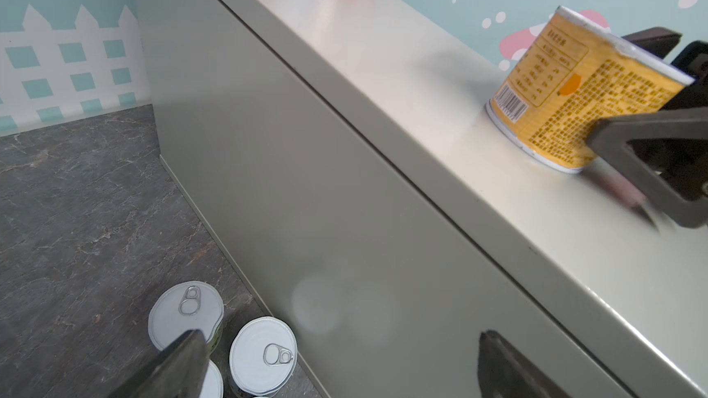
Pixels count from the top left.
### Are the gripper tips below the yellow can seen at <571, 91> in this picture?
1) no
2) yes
2

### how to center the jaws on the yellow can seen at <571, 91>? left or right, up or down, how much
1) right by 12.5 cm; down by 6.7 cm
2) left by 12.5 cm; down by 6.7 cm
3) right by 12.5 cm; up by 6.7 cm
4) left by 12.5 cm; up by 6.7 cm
3

